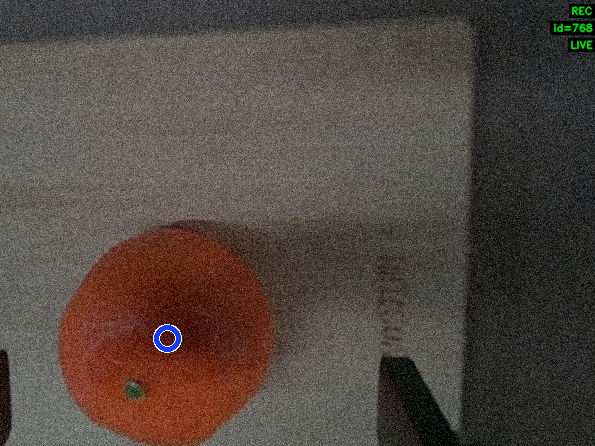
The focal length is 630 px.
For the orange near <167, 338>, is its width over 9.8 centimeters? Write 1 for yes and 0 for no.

0

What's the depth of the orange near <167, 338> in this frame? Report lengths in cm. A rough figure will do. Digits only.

20

